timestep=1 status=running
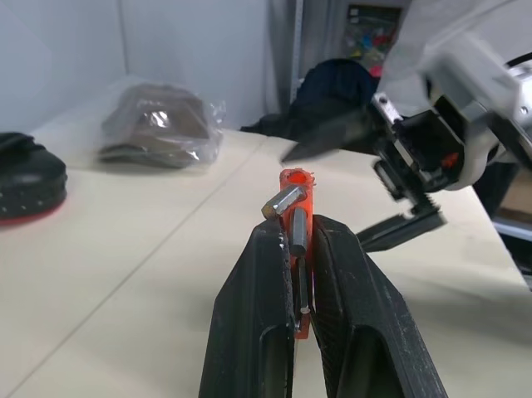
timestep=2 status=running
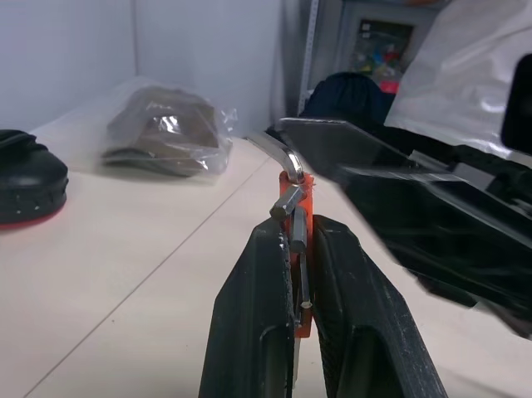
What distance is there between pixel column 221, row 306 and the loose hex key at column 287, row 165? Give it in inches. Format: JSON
{"result_in": 1.9}
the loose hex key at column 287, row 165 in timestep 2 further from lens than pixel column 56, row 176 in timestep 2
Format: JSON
{"result": false}
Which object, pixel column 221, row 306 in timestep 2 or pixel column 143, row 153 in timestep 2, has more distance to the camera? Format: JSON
{"result": "pixel column 143, row 153 in timestep 2"}
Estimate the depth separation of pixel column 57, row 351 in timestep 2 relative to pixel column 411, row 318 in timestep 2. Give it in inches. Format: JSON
{"result_in": 6.5}
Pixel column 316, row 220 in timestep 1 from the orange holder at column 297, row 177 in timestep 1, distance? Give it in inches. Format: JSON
{"result_in": 0.6}
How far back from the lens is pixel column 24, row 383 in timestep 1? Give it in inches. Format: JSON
{"result_in": 8.5}
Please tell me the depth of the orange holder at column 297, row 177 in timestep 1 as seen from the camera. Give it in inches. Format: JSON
{"result_in": 3.9}
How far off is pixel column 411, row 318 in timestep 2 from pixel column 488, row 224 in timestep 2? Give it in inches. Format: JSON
{"result_in": 1.2}
